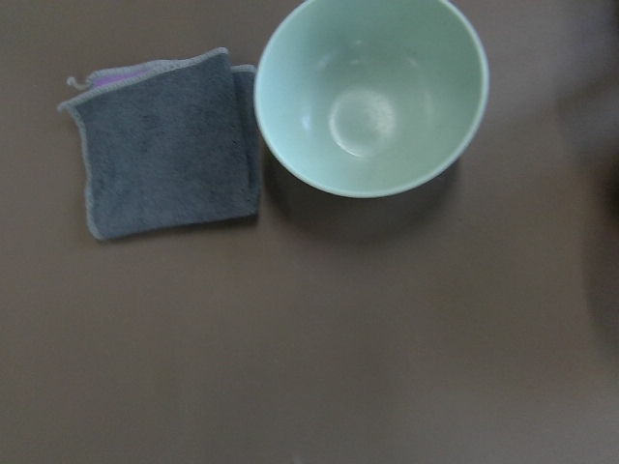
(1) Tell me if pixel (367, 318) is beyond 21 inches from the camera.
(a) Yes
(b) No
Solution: (b)
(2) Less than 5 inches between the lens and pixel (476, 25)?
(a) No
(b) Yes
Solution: (a)
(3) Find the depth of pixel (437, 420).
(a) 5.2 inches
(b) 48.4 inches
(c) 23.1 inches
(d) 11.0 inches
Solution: (d)
